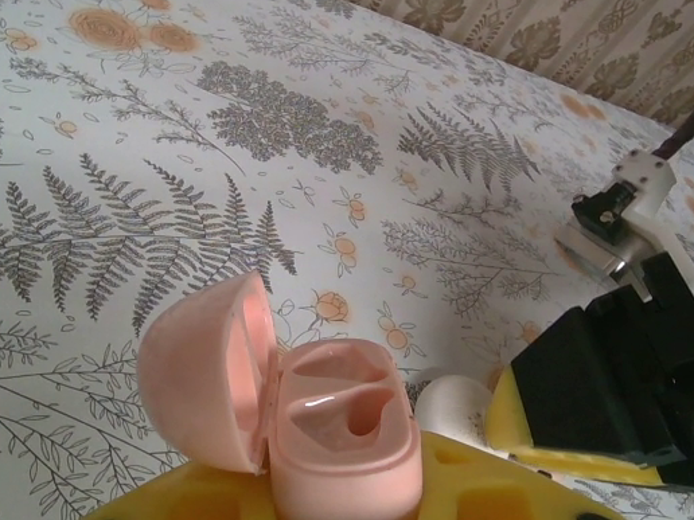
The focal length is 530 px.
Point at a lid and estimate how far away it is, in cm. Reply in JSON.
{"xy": [207, 360], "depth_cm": 6.3}
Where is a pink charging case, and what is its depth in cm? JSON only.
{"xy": [324, 409], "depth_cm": 7.7}
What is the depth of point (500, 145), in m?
0.460
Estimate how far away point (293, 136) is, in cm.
33.9
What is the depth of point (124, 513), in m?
0.065
